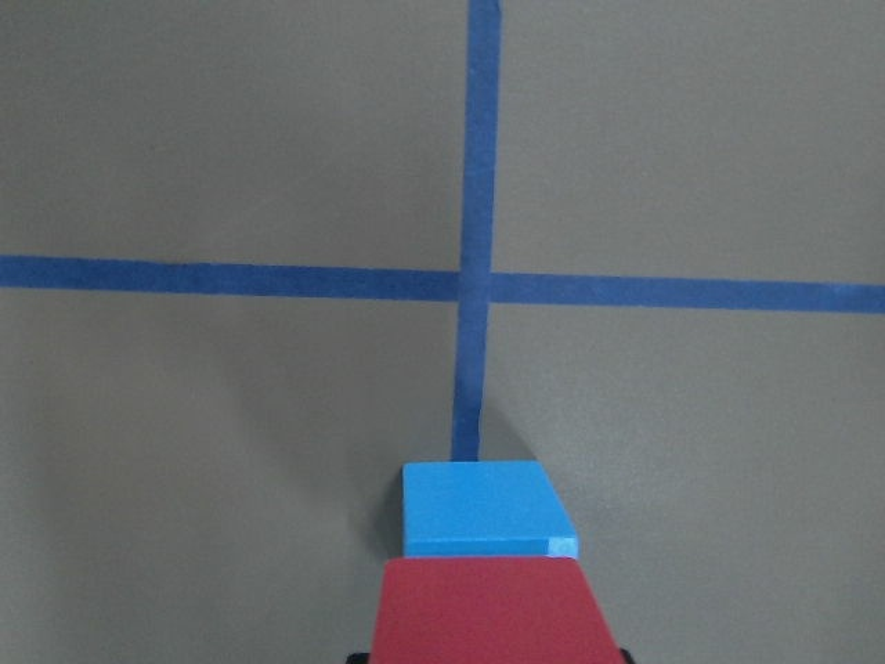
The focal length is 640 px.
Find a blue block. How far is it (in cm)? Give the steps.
Location: (481, 508)
Edge pixels: (403, 509), (563, 509)
Apparent size = 563 - 403 = 160 px
True size ≈ 4.8 cm
Distance = focal length · true size / apparent size = 640 · 4.8 / 160 = 19.2 cm
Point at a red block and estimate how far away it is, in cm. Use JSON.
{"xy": [490, 607], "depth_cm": 14.3}
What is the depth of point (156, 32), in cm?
18.5
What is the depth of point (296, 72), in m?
0.19
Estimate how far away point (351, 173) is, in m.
0.20
